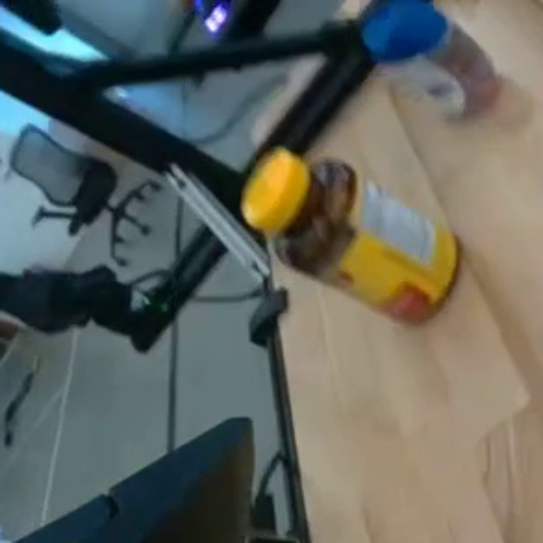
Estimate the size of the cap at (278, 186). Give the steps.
Real size ≈ 4.6 cm
Edges: (257, 229), (293, 156)
Apparent size = √((293 - 257)² + (229 - 156)²) = 81 px
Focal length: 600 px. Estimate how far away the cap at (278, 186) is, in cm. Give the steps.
Depth = focal length · real size / apparent size = 600 · 4.6 / 81 = 34.1 cm
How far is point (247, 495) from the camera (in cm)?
10.0
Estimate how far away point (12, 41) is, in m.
0.526
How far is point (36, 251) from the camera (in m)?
4.988
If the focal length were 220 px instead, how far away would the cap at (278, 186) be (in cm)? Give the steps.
Depth = focal length · real size / apparent size = 220 · 4.6 / 81 = 12.5 cm
